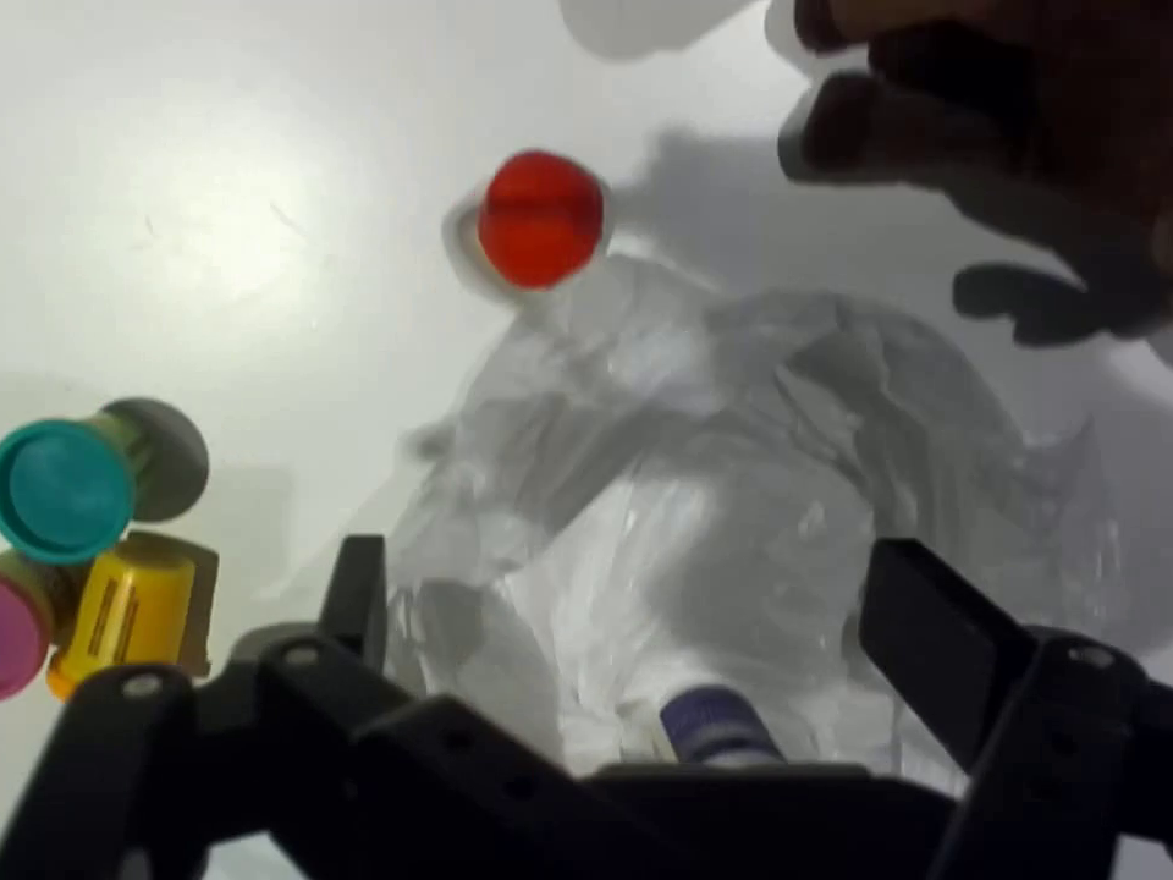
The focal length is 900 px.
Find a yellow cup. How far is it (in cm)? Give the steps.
Location: (128, 612)
Edges: (81, 606), (180, 650)
Apparent size = sqrt((180 - 81)^2 + (650 - 606)^2) = 108 px
True size: about 4.1 cm
Distance = focal length * true size / apparent size = 900 * 4.1 / 108 = 34.2 cm
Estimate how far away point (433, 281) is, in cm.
34.9
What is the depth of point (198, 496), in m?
0.372
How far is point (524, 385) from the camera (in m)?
0.324
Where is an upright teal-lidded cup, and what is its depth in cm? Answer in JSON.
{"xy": [64, 489], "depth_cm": 31.8}
